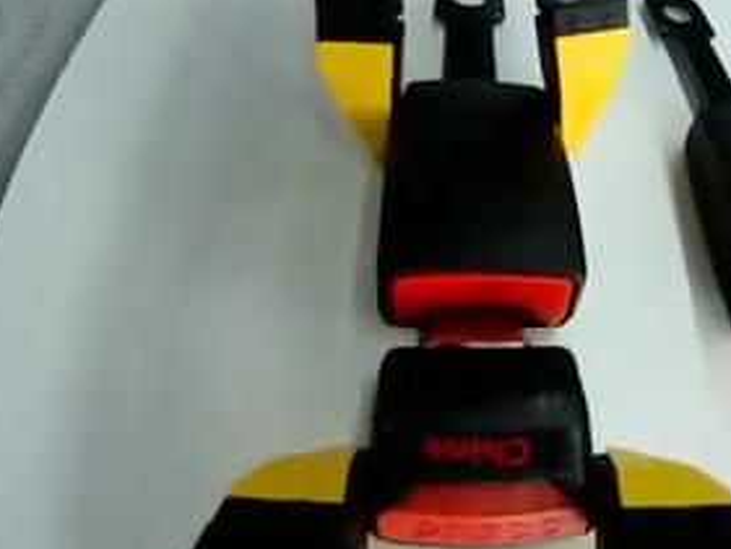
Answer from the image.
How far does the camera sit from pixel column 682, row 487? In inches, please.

3.2 inches

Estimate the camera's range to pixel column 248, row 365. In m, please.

0.153 meters

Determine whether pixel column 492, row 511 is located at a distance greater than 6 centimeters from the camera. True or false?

true

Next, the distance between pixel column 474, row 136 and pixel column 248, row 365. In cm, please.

8.9 centimeters

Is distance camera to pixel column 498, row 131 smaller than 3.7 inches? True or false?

false

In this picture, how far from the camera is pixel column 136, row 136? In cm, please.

19.6 centimeters

